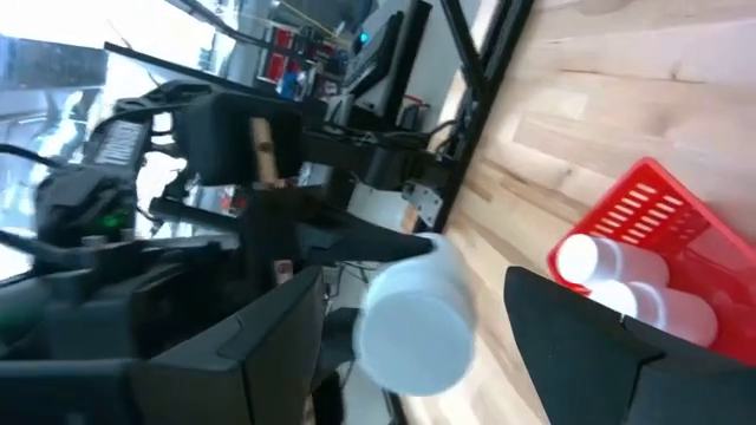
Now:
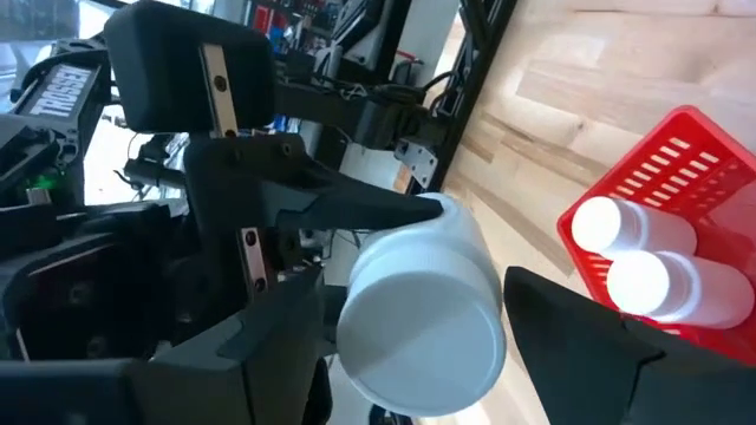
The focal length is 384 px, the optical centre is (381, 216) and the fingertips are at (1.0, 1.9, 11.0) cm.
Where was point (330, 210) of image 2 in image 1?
[349, 247]
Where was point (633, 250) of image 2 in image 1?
[609, 281]
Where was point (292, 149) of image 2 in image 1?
[317, 197]
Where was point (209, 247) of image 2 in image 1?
[253, 274]
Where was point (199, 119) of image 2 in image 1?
[248, 175]
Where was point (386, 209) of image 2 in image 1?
[393, 246]
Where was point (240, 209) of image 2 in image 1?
[279, 245]
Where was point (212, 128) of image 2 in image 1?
[257, 181]
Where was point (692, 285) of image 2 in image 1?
[659, 313]
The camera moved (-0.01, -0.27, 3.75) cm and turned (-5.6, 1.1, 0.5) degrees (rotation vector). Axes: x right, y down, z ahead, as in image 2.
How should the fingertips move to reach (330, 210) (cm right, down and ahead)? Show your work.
Same point in image 1: (349, 247)
Lens distortion: small
Corrected for the turn = (349, 247) rotated by (5.6, -1.1, -0.5) degrees = (342, 210)
Parallax in x = 342 - 330 = 12 px
Pixels from centre = 342 - 381 = -39 px
Depth = (focal length · move right - pixels from centre · move ahead) / parallax = (384 · (-0.01) - (-39) · 3.75) / 12 = (-3.84 - (-146.25)) / 12 = 142.41 / 12 = 11.9 cm
Right of the camera = (x - centre x) · depth / focal length = (330 - 381) · 11.9 / 384 = -1.6 cm
Down from the camera = (y - centre y) · depth / focal length = (210 - 216) · 11.9 / 384 = -0.2 cm
From the fingertips = (right, down, depth) - fingertips = (-1.6, -0.2, 11.9) - (1.0, 1.9, 11.0) = (-2.6, -2.1, 0.9) cm
Would closing now pinch that exact spot? maybe
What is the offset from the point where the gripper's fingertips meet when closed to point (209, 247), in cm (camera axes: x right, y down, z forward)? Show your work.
Same point in image 1: (253, 274)
Lens distortion: small
Corrected for the turn = (253, 274) rotated by (5.6, -1.1, -0.5) degrees = (246, 237)
Parallax in x = 246 - 209 = 37 px
Pixels from centre = 246 - 381 = -135 px
Depth = (focal length · move right - pixels from centre · move ahead) / parallax = (384 · (-0.01) - (-135) · 3.75) / 37 = (-3.84 - (-506.25)) / 37 = 502.41 / 37 = 13.6 cm
Right of the camera = (x - centre x) · depth / focal length = (209 - 381) · 13.6 / 384 = -6.1 cm
Down from the camera = (y - centre y) · depth / focal length = (247 - 216) · 13.6 / 384 = 1.1 cm
From the fingertips = (right, down, depth) - fingertips = (-6.1, 1.1, 13.6) - (1.0, 1.9, 11.0) = (-7.1, -0.8, 2.6) cm
Would closing now pinch that exact spot? no
